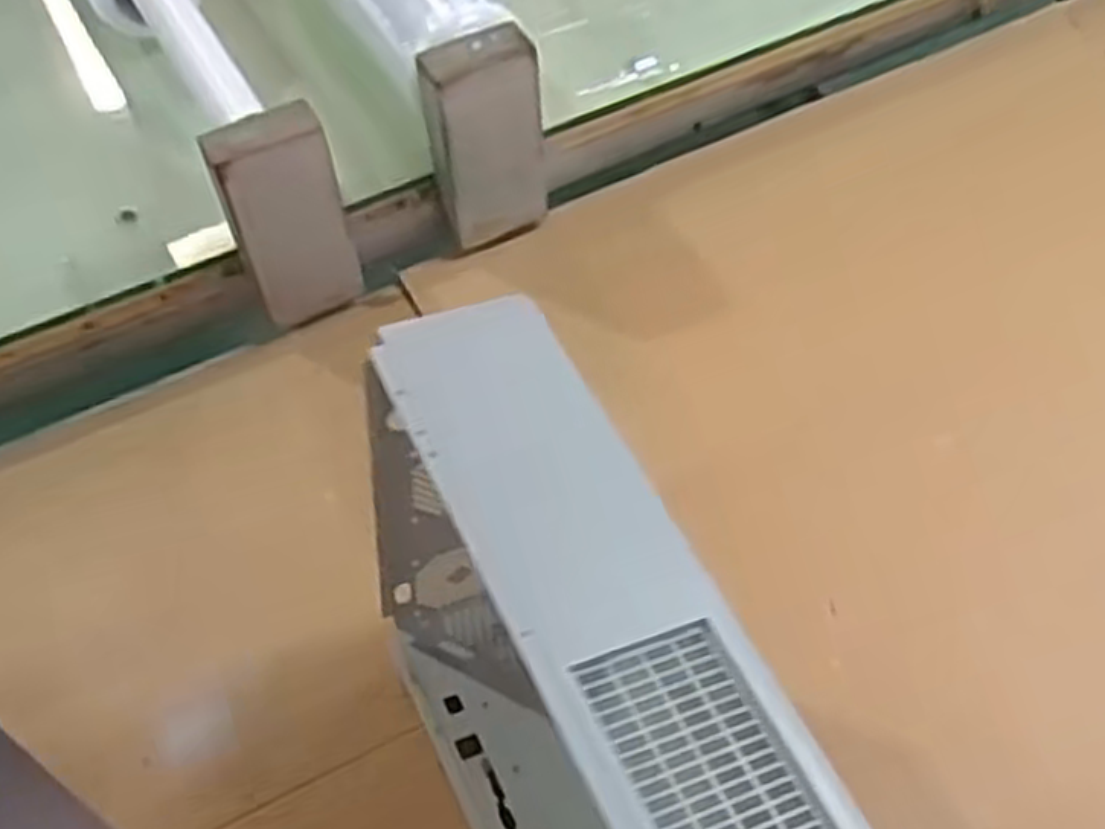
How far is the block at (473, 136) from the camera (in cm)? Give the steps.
Opposite edges: (467, 33), (513, 236)
Real size ≈ 19.5 cm
Apparent size = √((513 - 467)² + (236 - 33)²) = 208 px
Focal length ≈ 1120 px
Distance from the camera = focal length × real size / apparent size = 1120 × 19.5 / 208 = 105.0 cm
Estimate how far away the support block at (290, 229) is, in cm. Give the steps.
Opposite edges: (251, 115), (327, 316)
Real size ≈ 19.4 cm
Apparent size = √((327 - 251)² + (316 - 115)²) = 215 px
Distance from the camera = focal length × real size / apparent size = 1120 × 19.4 / 215 = 101.1 cm
